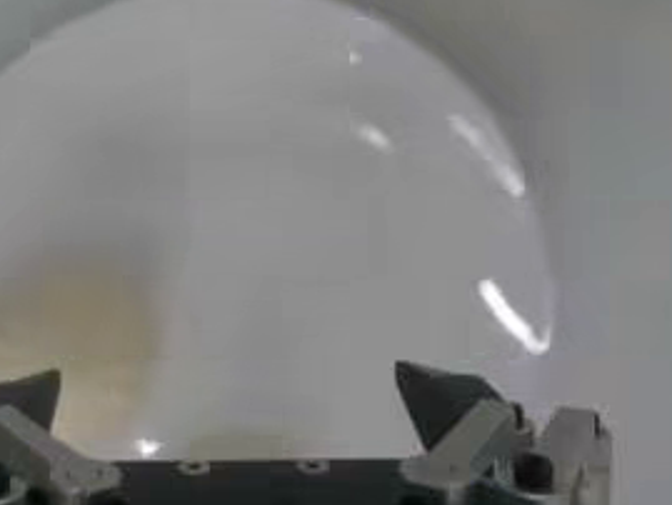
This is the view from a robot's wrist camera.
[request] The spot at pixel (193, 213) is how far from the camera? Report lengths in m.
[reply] Around 0.374 m.
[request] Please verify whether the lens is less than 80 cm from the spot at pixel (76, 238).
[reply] Yep.
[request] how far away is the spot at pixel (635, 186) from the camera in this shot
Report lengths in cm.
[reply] It's 46.1 cm away.
